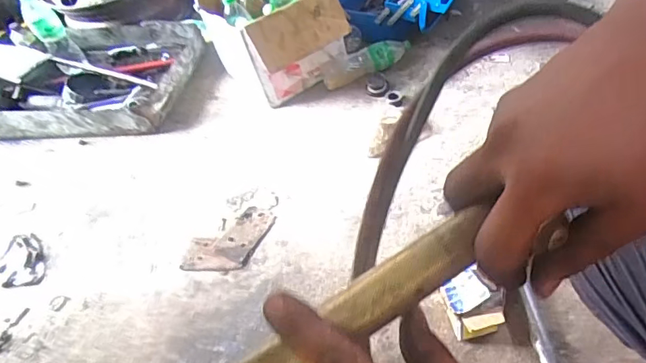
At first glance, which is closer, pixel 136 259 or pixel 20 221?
pixel 136 259

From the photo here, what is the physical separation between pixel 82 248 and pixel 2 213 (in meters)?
0.263

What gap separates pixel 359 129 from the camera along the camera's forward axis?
1.218 m

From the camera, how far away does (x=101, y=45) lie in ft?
5.227

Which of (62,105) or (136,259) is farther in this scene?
(62,105)

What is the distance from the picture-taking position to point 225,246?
1.079 m

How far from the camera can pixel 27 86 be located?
4.906 ft

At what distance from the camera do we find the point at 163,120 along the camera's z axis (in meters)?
1.344

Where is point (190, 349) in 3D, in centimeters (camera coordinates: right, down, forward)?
(-22.6, 29.6, 97.6)

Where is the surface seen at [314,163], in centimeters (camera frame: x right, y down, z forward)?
(-1.4, -4.5, 119.6)

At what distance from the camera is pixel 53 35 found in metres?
1.497

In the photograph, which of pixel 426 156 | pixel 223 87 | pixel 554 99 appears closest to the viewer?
pixel 554 99

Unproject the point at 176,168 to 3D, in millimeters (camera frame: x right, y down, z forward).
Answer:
(-337, -36, 1271)

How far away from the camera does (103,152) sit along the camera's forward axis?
54.03 inches

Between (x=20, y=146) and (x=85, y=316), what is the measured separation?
2.016 ft

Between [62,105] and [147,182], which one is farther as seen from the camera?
[62,105]

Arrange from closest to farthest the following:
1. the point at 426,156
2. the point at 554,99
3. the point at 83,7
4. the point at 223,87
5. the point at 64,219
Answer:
the point at 554,99 < the point at 426,156 < the point at 64,219 < the point at 223,87 < the point at 83,7

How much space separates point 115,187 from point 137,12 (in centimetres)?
60.8

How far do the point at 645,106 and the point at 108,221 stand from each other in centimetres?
117.8

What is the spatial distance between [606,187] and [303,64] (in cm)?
114.0

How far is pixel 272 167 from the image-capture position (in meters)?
1.208

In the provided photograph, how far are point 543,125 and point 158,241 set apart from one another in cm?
103.0

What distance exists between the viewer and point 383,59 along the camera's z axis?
1.281 m
